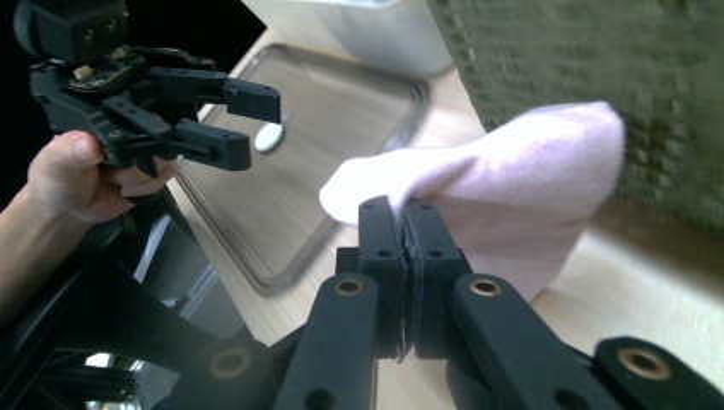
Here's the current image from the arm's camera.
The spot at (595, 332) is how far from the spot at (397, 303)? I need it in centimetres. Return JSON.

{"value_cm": 12.7}

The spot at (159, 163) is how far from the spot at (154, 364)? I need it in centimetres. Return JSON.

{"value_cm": 35.1}

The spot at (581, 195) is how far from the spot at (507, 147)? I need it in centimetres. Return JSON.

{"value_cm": 3.6}

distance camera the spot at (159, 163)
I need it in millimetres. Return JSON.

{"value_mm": 256}

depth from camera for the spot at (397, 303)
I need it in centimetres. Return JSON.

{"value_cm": 7.9}

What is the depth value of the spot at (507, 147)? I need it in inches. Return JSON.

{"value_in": 4.1}

